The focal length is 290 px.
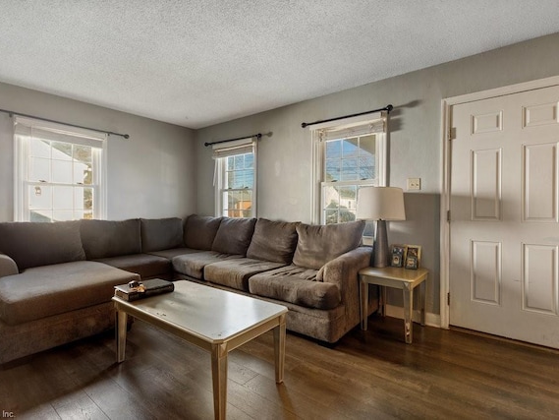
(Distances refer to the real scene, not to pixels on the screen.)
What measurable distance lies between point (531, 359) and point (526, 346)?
0.72 ft

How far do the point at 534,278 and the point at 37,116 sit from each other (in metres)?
5.05

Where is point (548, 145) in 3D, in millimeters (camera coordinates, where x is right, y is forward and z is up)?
(2046, 2097, 493)

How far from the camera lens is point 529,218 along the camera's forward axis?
217cm

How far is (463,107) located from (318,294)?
204cm

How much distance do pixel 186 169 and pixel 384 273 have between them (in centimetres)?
361

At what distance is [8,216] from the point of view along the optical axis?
3.18m

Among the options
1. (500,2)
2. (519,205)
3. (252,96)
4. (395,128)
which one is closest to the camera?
(500,2)

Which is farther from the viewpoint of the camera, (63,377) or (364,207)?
(364,207)

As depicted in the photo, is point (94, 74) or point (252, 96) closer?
point (94, 74)

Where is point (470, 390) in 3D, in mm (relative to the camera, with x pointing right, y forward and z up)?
(1122, 1644, -1062)

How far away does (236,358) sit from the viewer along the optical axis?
2.07 metres

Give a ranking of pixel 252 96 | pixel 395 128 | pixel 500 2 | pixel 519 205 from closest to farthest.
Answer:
pixel 500 2 → pixel 519 205 → pixel 395 128 → pixel 252 96

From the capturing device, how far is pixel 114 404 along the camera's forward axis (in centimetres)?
160

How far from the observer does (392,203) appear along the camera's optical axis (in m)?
2.50

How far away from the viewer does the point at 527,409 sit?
148 centimetres

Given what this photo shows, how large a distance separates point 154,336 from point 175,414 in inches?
40.3

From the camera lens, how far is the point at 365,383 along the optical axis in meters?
1.75

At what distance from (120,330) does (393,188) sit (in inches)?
94.3

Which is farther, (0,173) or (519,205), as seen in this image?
(0,173)

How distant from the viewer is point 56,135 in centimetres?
346

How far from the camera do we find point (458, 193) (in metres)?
2.48

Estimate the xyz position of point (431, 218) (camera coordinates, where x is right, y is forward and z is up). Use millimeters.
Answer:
(1415, 2608, -81)
